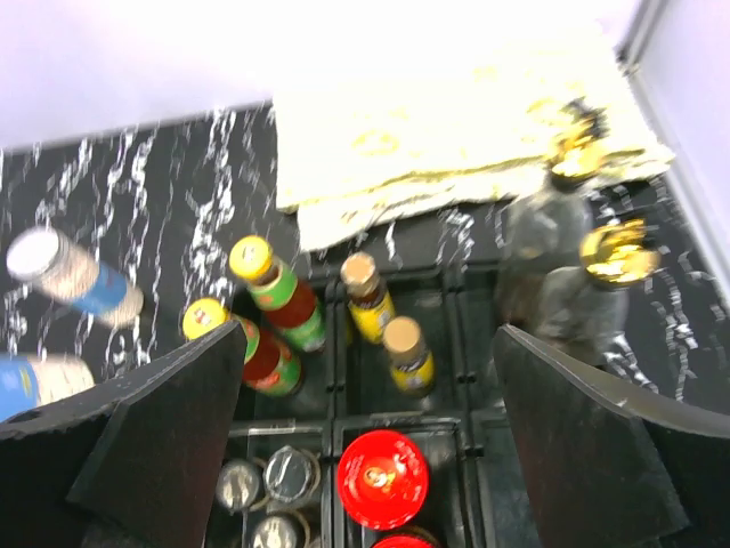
[request] How far sideways must you move the gripper to be aligned with the cylindrical shaker at 47,262?
[reply] Should be 12.8 inches to the left.
[request] What distance along the pointing axis separates the jaws from the cylindrical shaker at 47,262?
[reply] Roughly 8.7 inches ahead of the tips.
[request] Could you estimate how far the red-lidded jar at 383,468 is from the fingertips of the gripper?
[reply] 8.2 inches from the fingertips.
